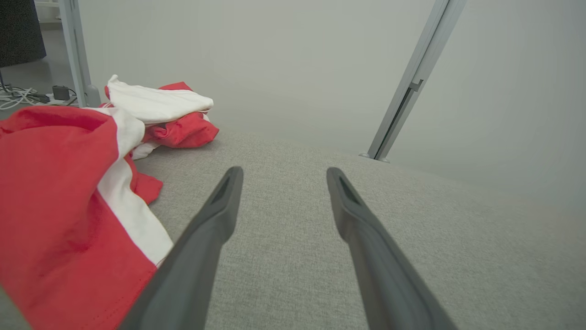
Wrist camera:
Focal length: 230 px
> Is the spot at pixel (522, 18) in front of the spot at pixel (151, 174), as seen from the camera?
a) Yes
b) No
b
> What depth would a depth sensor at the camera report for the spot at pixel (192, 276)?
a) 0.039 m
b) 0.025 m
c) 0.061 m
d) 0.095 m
c
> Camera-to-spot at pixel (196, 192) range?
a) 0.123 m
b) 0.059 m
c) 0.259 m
c
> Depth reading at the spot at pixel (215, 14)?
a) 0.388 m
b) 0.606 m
b
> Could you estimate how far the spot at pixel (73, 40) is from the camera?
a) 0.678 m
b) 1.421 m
a
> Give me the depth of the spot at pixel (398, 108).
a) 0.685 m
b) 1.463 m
a
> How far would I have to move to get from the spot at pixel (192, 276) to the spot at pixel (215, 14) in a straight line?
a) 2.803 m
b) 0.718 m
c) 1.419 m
b
